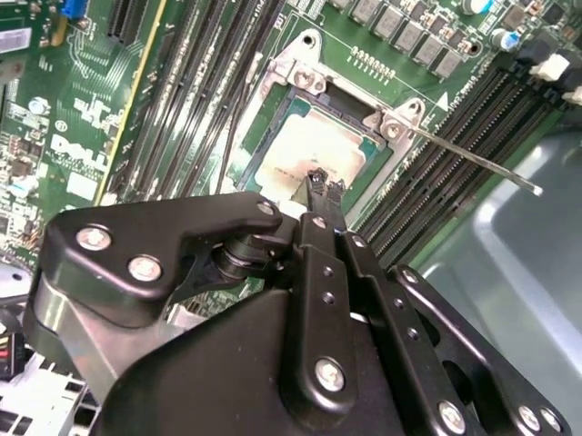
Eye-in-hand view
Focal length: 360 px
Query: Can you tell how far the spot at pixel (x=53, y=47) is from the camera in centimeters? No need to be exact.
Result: Its depth is about 15 centimeters.
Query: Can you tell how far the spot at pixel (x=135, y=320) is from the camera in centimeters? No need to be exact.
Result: Its depth is about 7 centimeters.
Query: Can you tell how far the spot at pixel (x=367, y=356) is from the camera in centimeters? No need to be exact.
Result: Its depth is about 8 centimeters.
